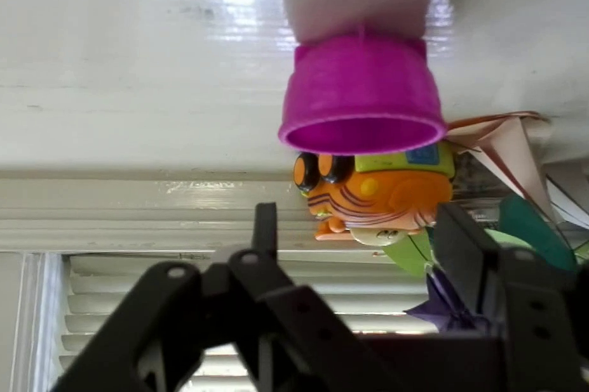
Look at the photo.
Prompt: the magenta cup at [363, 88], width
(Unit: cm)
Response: 5 cm

